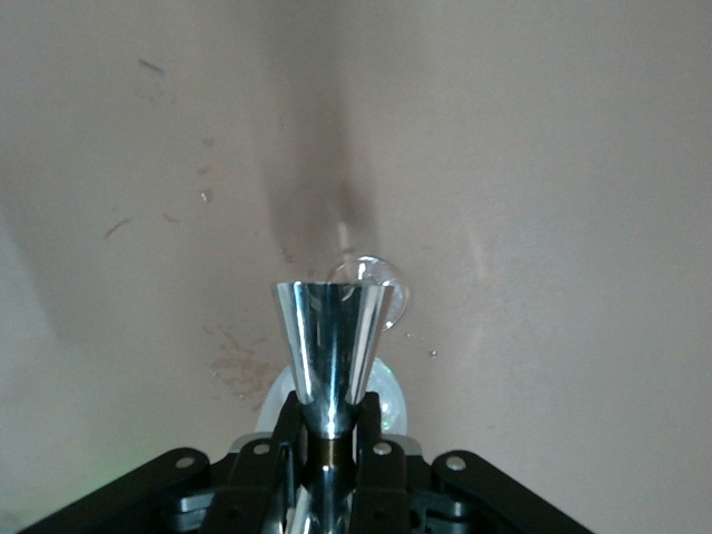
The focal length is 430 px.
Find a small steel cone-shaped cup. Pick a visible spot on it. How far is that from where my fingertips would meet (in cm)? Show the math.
Where the fingertips would meet: at (332, 434), depth ≈ 16.4 cm
Small steel cone-shaped cup: at (332, 319), depth ≈ 12.8 cm
Forward = object depth - fingertip depth = 12.8 - 16.4 = -3.6 cm
Right of the fingertips ≈ 0.2 cm
Down from the fingertips ≈ -4.8 cm
Distance = √(forward² + right² + down²) = √((-3.6)² + 0.2² + (-4.8)²) = 6.0 cm
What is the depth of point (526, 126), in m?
0.283
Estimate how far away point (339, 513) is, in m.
0.132
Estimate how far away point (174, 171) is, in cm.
33.1
